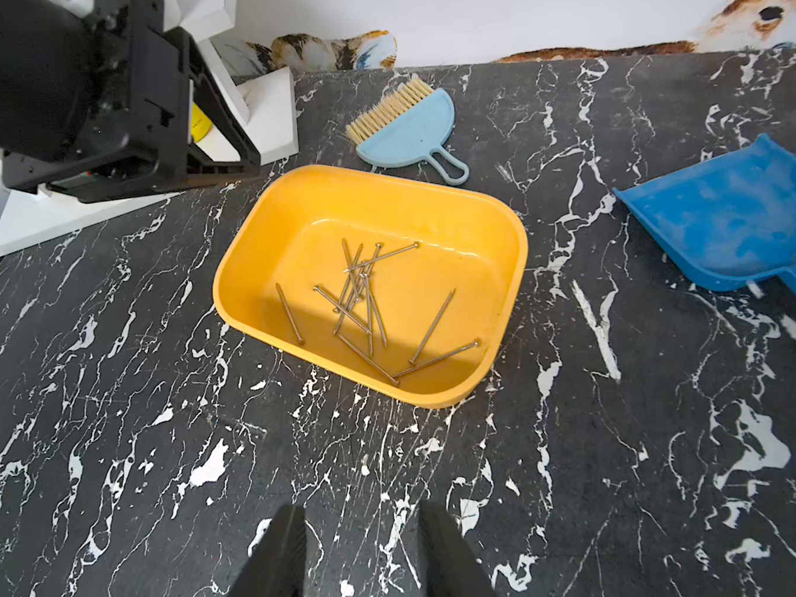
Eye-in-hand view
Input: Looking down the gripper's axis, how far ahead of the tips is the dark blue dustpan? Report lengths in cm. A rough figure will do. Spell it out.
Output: twenty-four centimetres
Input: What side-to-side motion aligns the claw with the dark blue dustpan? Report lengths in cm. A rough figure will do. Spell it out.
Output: thirty centimetres right
